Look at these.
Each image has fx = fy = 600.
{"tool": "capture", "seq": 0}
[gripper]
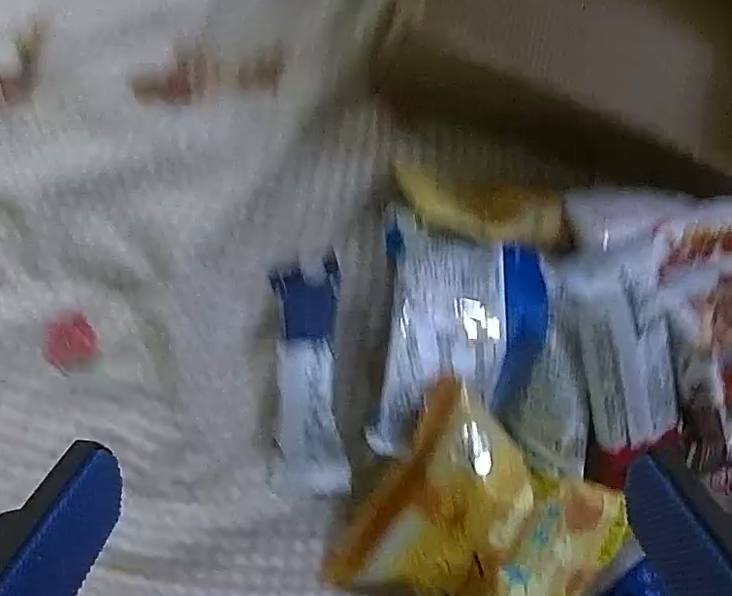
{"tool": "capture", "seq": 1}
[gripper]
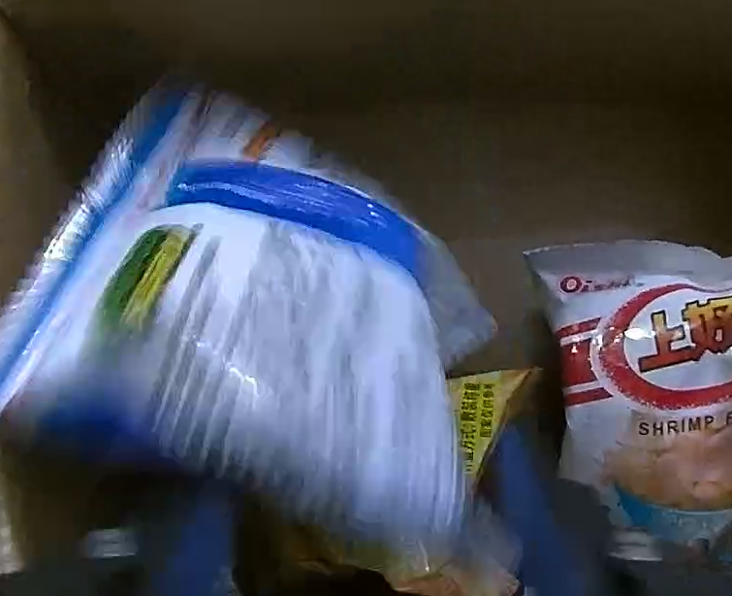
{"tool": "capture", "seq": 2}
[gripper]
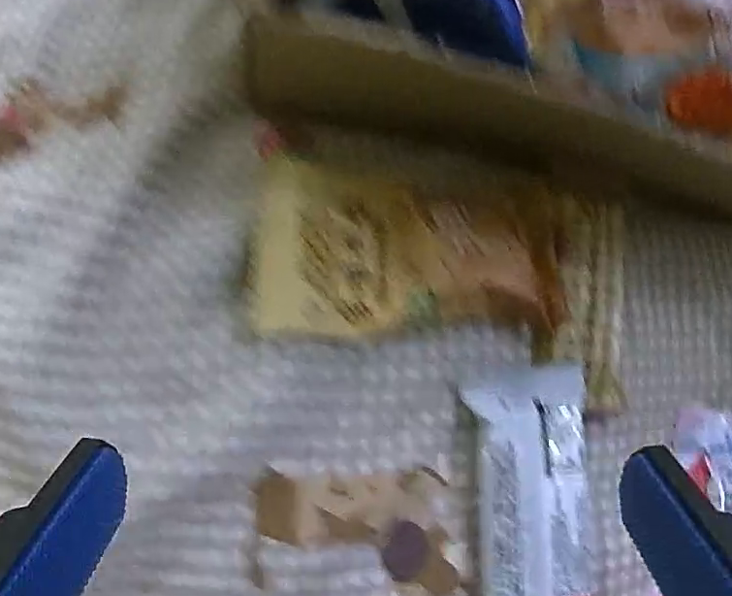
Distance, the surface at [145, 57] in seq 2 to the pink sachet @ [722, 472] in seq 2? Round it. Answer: about 28 cm
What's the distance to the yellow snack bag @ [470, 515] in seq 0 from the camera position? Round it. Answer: about 21 cm
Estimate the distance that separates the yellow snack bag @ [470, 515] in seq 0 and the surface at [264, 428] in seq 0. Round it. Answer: about 9 cm
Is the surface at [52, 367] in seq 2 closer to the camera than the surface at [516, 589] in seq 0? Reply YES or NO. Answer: YES
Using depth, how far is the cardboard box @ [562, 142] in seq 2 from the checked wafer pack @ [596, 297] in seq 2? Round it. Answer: about 6 cm
